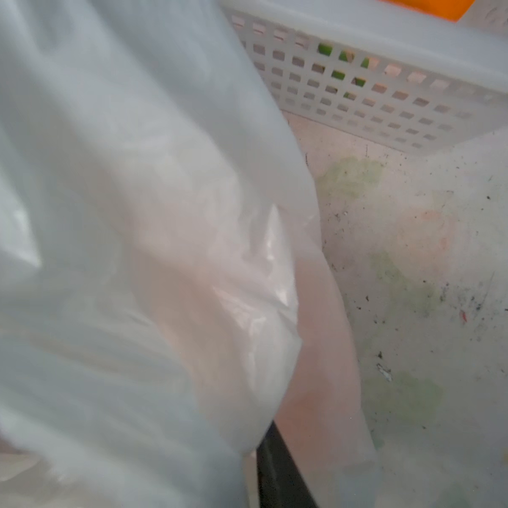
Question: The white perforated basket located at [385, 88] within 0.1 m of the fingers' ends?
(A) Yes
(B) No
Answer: B

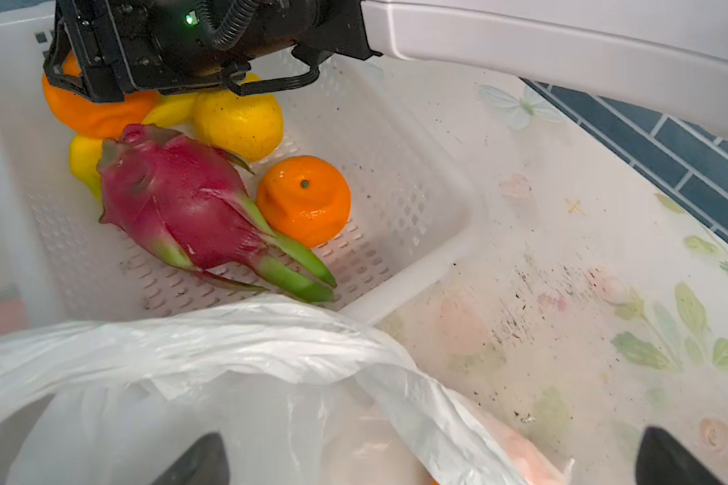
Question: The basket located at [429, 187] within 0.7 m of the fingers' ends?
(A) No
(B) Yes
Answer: B

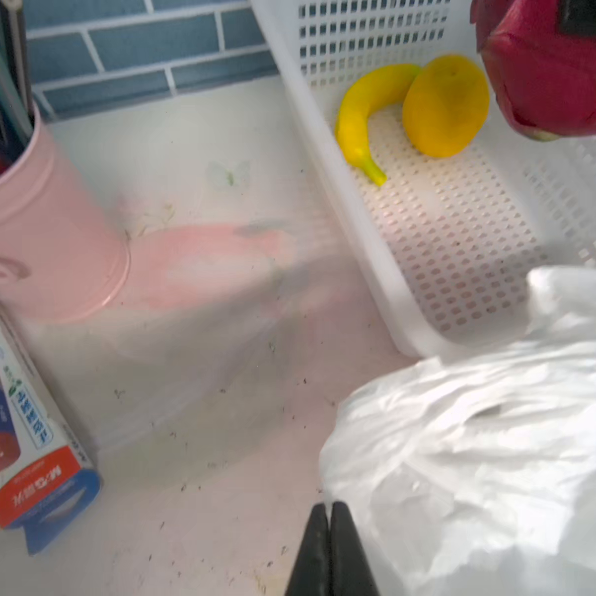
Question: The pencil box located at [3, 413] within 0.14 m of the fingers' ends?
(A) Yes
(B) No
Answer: B

